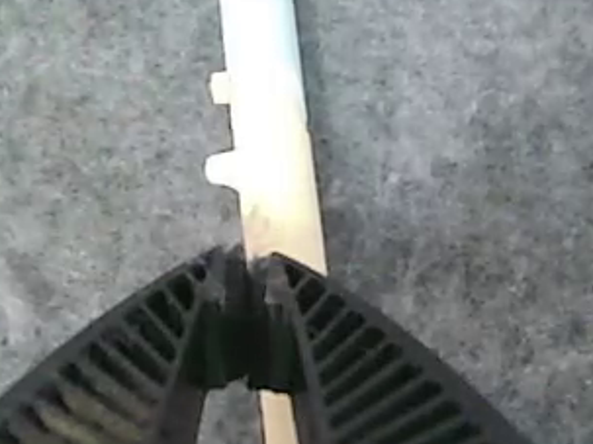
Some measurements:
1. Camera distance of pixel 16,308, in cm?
About 14.9 centimeters.
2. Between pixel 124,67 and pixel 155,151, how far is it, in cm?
About 1.6 centimeters.
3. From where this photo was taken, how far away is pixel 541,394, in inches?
About 5.8 inches.
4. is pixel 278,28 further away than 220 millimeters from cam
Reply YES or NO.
NO.
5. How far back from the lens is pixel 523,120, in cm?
About 15.2 centimeters.
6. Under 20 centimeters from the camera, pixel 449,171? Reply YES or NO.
YES.
